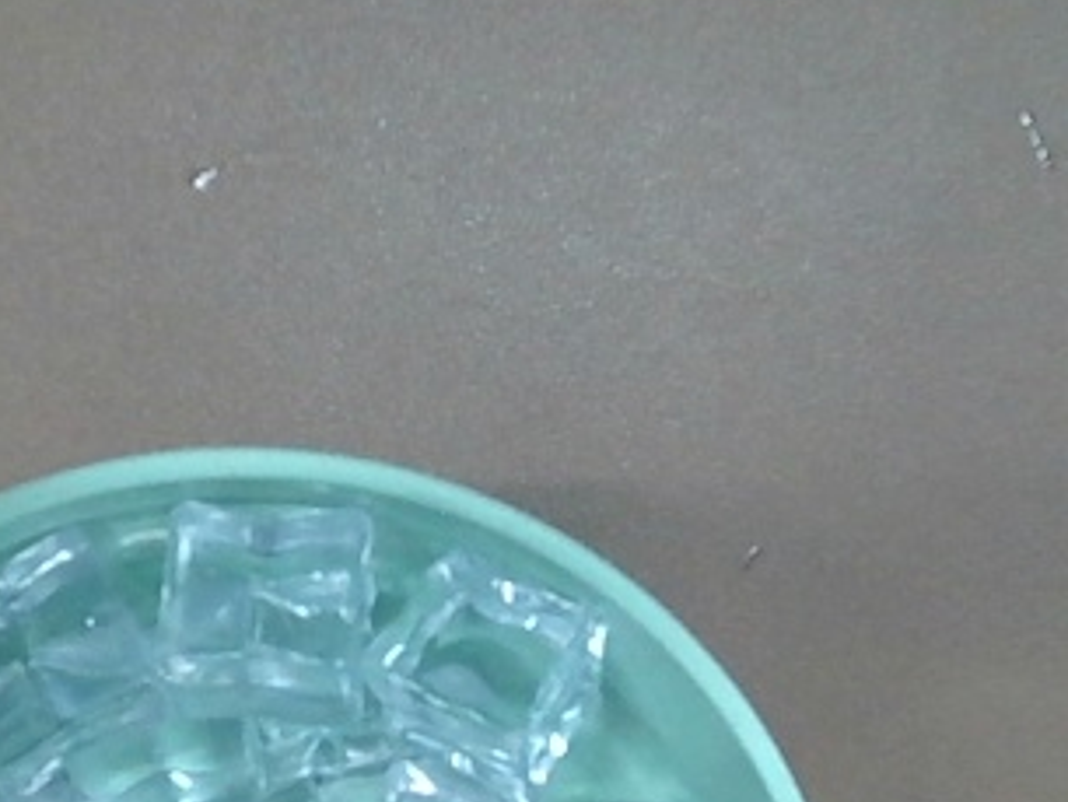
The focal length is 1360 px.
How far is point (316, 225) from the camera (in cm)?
18.7
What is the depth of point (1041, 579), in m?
0.20
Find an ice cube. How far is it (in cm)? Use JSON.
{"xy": [267, 586], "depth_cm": 16.1}
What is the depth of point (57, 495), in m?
0.14
